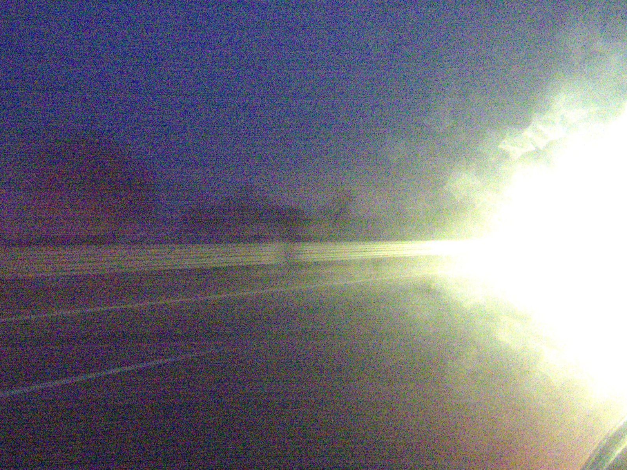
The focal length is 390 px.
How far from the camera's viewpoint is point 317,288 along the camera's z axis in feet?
33.8

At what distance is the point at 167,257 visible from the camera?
38.1 ft

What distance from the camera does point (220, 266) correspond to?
13.3 meters

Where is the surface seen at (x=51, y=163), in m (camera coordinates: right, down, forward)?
(-30.38, -8.01, 45.29)

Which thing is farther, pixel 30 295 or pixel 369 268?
pixel 369 268

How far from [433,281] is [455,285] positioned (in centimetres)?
83

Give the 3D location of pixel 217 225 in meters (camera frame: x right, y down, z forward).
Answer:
(-4.18, -0.42, 17.11)

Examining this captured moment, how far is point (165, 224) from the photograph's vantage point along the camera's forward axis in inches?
560

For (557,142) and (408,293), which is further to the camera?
(408,293)

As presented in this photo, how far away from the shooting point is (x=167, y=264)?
11701mm

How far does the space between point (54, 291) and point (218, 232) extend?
7854 mm

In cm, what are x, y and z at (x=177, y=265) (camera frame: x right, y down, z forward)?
(-411, 89, 1183)

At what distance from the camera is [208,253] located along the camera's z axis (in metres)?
12.5

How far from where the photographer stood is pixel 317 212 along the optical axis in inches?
750

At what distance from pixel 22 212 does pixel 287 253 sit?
28.3 feet

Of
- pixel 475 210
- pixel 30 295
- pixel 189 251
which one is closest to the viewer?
pixel 30 295

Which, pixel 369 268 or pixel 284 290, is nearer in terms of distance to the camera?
pixel 284 290

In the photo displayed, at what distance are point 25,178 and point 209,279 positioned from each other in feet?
21.1

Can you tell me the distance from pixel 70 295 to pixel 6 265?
150 cm

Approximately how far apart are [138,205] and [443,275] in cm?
6033

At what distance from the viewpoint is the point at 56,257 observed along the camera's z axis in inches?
390

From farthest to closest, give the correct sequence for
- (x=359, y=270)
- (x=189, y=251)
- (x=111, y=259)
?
(x=359, y=270) → (x=189, y=251) → (x=111, y=259)

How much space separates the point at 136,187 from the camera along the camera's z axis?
6176cm
